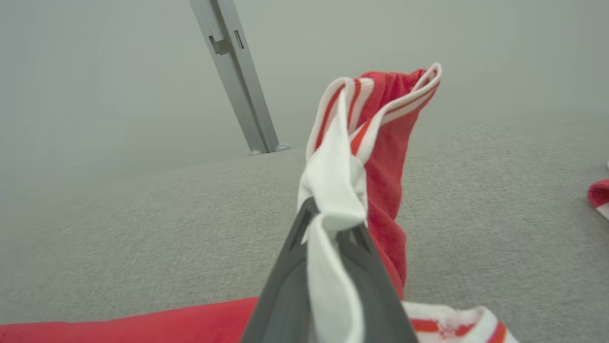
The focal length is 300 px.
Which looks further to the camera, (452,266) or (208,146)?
(208,146)

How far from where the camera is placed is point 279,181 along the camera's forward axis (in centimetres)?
34.0

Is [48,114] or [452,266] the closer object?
[452,266]

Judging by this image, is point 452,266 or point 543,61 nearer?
point 452,266

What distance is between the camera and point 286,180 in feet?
1.112

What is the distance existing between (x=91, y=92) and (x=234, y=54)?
0.348 metres

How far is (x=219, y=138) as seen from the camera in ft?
2.427

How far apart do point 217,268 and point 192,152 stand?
571 mm

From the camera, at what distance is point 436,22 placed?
575 mm

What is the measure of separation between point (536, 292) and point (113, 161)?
2.923 ft

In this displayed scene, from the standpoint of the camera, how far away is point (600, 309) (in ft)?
0.505

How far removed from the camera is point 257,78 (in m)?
0.659

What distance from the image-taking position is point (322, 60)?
62.9 cm

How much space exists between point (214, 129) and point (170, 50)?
0.187 meters

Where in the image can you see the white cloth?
(333,188)

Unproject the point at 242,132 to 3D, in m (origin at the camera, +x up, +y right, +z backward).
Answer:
(0.092, -0.149, -0.729)

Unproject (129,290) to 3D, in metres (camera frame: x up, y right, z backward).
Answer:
(-0.101, -0.148, -0.252)

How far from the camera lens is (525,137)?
313 millimetres
